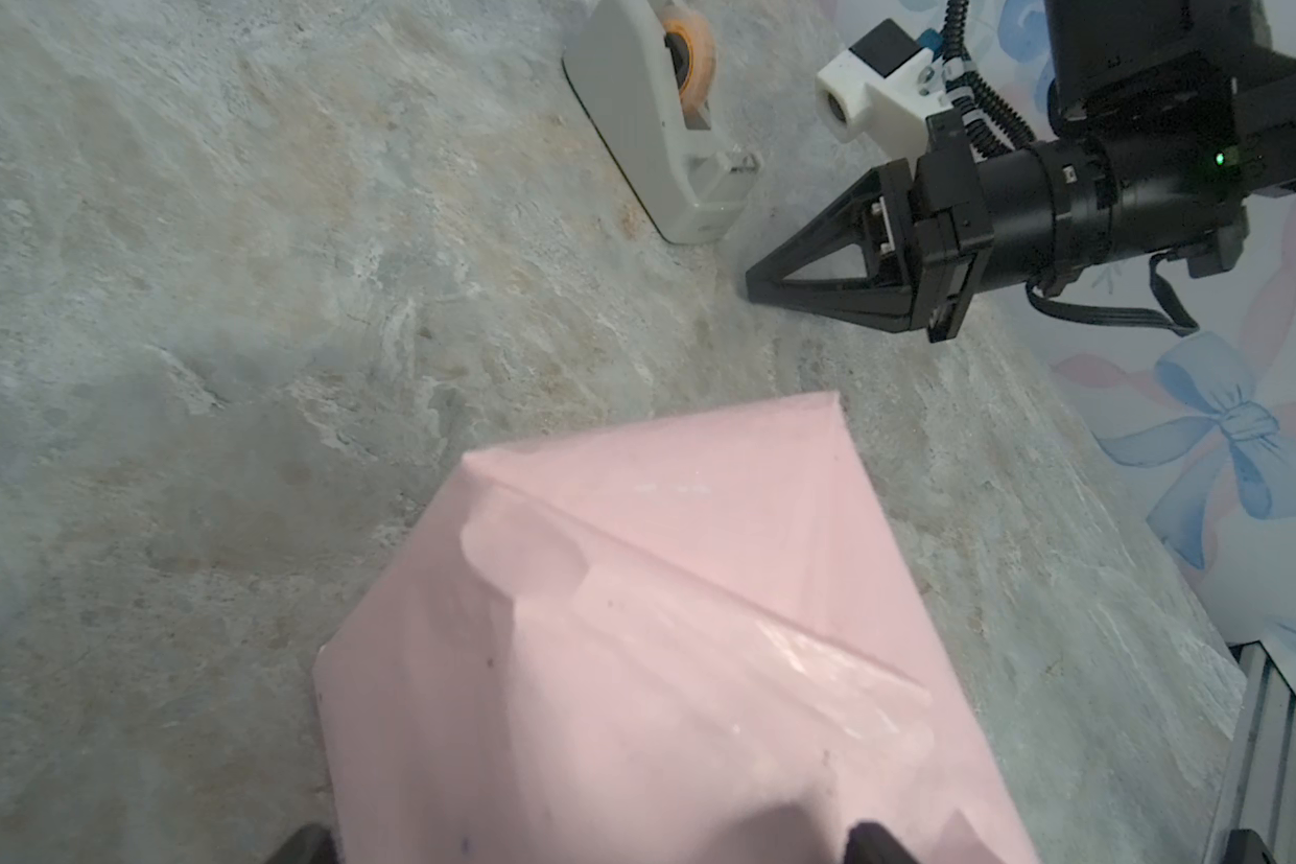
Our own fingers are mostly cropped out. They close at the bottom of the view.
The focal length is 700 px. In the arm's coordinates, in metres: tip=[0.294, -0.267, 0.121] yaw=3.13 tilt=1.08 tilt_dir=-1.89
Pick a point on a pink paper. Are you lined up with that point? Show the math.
Pink paper: pixel (636, 673)
Where the gripper would land if lowered straight down: (590, 862)
Gap right in the image ≈ 0.000 m
Gap up in the image ≈ 0.020 m
Image right, in the arm's axes = (cos(yaw), sin(yaw)) = (cos(3.13), sin(3.13)) = (-1.000, 0.012)
Image up, in the arm's axes = (-sin(yaw), cos(yaw)) = (-0.012, -1.000)
Move = gap right * image right + gap up * image up = 0.000 * (-1.000, 0.012) + 0.020 * (-0.012, -1.000) = (0.000, -0.020) m
Target = tip + move = (0.294, -0.267) + (0.000, -0.020) = (0.294, -0.287) m
Length of the move = sqrt(0.000^2 + (-0.020)^2) = 0.02000 m
Lined up (within 0.02 m)? 0.02000 >= 0.02, so no
